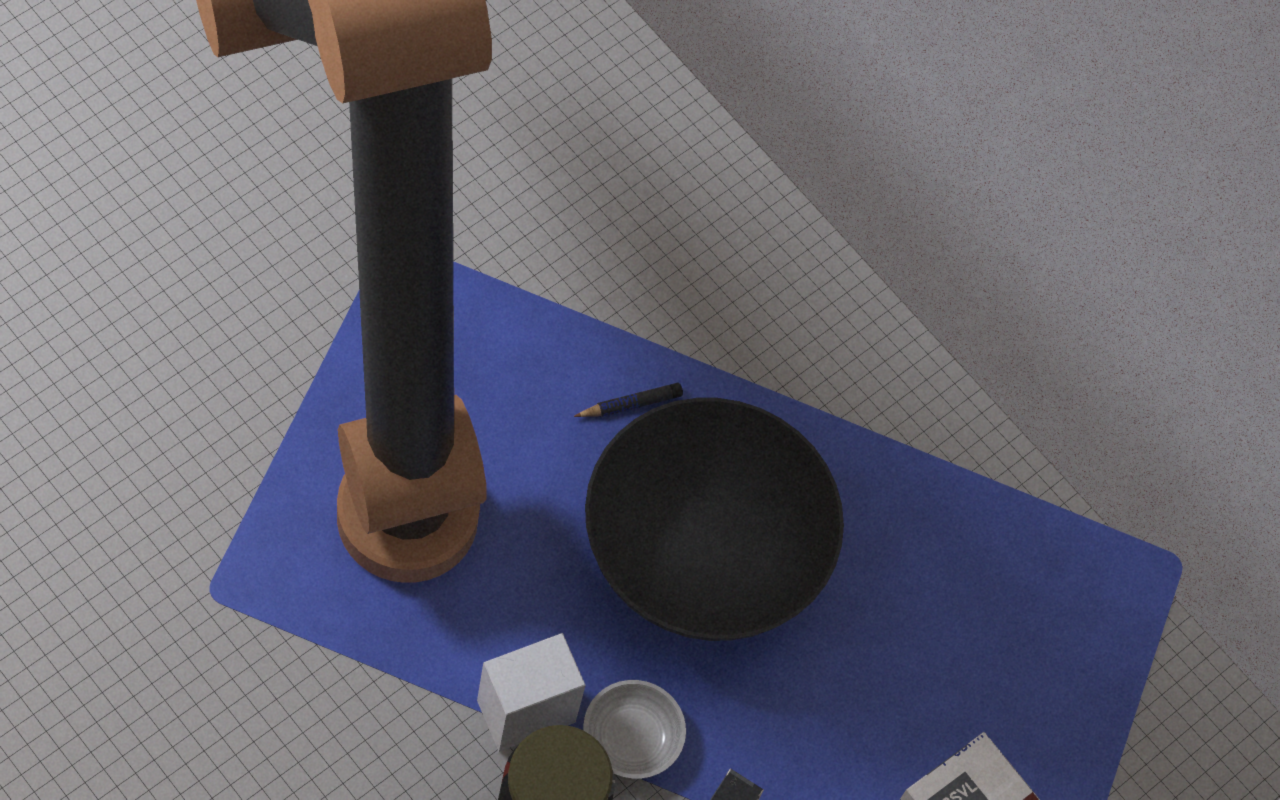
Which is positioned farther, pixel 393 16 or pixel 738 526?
pixel 738 526

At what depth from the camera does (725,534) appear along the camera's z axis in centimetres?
212.3

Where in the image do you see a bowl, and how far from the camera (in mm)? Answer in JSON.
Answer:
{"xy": [714, 519], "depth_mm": 2128}

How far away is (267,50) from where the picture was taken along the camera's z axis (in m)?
2.270

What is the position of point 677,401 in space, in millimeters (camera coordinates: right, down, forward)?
(29, 1, 2090)

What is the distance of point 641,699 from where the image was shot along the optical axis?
205.4cm

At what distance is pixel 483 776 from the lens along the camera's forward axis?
2.025 meters

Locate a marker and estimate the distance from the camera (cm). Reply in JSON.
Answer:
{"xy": [633, 401], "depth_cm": 215.5}

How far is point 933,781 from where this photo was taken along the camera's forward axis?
1.865 m

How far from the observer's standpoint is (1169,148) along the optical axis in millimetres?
3146

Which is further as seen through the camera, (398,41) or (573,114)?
(573,114)

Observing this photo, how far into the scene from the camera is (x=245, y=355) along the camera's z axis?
2149 mm

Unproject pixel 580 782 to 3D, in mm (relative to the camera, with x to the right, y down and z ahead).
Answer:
(-41, 264, 1883)

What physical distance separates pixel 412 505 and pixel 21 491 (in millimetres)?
324

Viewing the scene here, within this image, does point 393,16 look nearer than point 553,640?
Yes

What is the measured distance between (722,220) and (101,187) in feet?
1.658

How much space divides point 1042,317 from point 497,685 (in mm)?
1239

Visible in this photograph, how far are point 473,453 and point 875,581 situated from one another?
13.89 inches

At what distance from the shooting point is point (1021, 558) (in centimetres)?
214.7
